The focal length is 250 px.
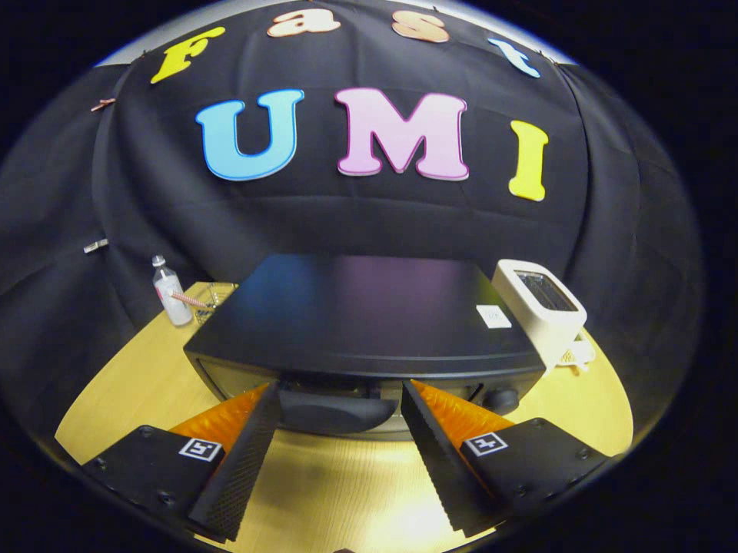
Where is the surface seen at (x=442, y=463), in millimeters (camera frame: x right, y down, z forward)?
(32, 81, 67)

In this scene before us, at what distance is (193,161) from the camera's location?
1.716 ft

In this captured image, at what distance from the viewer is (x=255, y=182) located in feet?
1.929

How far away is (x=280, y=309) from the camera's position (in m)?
0.237

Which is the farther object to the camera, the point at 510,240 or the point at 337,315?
the point at 510,240

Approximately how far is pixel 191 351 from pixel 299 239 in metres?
0.539

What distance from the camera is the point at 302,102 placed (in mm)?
487

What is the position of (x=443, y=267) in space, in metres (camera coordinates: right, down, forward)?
(0.102, -0.014, 0.330)

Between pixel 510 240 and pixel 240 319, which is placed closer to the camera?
pixel 240 319

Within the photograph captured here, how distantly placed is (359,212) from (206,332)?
1.753 ft

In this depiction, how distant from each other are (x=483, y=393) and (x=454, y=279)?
164mm

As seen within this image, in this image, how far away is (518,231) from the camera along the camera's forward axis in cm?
68.4

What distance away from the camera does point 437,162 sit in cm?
58.6

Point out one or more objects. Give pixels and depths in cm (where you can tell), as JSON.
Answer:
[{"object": "white pop-up toaster", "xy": [541, 304], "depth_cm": 31.2}, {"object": "wire rack", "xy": [211, 298]}, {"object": "round knob", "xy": [501, 399], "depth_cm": 17.3}, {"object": "wooden table", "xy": [144, 376], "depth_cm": 30.0}, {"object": "black toaster oven", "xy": [367, 315], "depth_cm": 23.4}, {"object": "small clear bottle", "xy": [165, 289]}]

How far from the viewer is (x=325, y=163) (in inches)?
22.92

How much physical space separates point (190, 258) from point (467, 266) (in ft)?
2.543

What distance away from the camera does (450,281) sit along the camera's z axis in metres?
0.297

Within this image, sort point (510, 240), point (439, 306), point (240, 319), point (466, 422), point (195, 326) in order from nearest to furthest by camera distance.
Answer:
point (466, 422) → point (240, 319) → point (439, 306) → point (195, 326) → point (510, 240)
